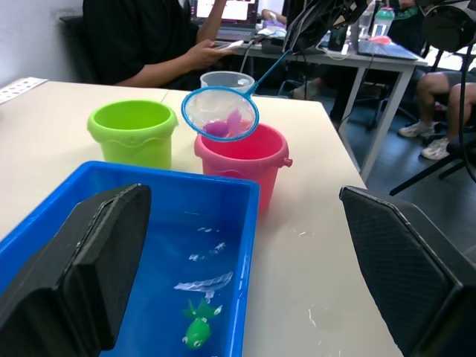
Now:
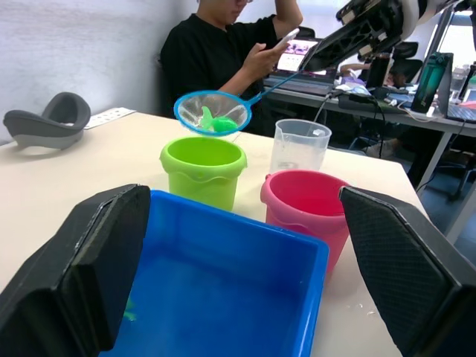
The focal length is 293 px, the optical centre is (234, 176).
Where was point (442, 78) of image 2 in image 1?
hidden
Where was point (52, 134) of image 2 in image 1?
out of view
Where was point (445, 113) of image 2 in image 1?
[356, 49]
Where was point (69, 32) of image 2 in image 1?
out of view
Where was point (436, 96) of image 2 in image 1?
[348, 33]
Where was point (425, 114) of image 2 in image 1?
[340, 52]
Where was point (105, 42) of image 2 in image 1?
out of view
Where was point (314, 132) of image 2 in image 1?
[238, 81]
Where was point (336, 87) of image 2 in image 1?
[258, 32]
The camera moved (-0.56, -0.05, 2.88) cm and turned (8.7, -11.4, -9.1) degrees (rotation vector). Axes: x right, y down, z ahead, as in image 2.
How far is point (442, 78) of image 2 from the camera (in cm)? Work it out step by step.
In image 1: hidden, so can't triangulate
Depth by eye ~ 115.5 cm
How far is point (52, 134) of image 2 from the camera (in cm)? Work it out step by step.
In image 1: out of view, so can't triangulate
Depth by eye ~ 57.2 cm
